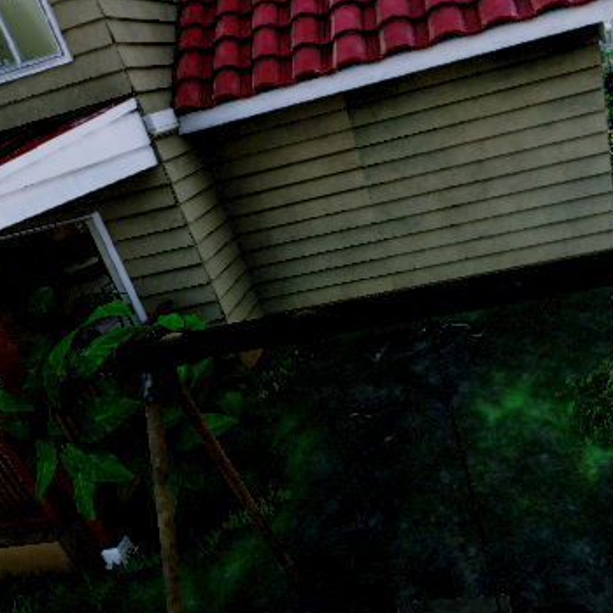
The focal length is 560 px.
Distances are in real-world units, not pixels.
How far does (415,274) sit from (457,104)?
7.46 feet

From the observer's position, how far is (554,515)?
12.8ft

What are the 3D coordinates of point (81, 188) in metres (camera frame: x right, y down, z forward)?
(-1.97, -1.06, 5.35)

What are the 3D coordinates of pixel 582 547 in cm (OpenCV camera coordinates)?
(188, 164, 359)

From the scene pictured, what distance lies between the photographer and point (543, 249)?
277 inches

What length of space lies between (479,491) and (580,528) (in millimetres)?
839

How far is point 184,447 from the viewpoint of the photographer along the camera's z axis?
443cm

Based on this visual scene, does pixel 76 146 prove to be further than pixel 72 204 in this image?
No

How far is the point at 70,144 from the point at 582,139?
5.52 meters

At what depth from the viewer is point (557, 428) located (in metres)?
4.69

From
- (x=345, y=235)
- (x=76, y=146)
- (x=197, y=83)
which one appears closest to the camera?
(x=76, y=146)

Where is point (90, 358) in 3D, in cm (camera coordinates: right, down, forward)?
(-144, 35, 407)

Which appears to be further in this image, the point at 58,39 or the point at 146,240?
the point at 146,240

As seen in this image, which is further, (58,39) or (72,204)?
(72,204)

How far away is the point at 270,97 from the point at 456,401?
4.04 m

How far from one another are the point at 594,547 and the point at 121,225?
19.6 ft

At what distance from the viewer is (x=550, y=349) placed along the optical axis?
230 inches

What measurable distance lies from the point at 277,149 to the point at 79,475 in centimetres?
480

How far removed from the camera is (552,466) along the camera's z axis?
4.32 meters

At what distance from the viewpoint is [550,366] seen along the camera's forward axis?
5.54 m

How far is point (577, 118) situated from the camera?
20.6ft

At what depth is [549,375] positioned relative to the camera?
5.42 m

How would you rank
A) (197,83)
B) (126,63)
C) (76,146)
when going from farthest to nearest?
(197,83)
(126,63)
(76,146)
